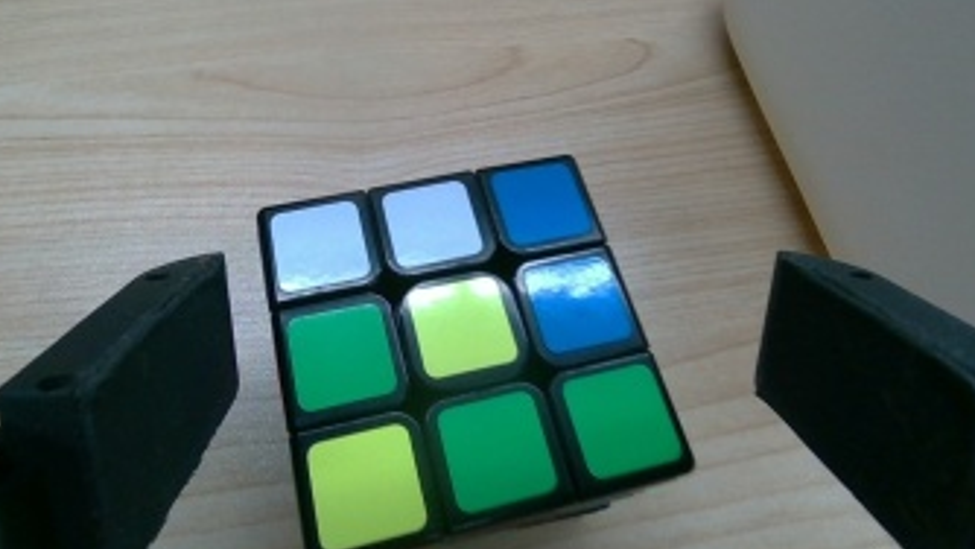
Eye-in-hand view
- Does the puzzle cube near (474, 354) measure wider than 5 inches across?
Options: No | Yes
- No
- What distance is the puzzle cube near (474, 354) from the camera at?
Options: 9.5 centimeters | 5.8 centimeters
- 9.5 centimeters
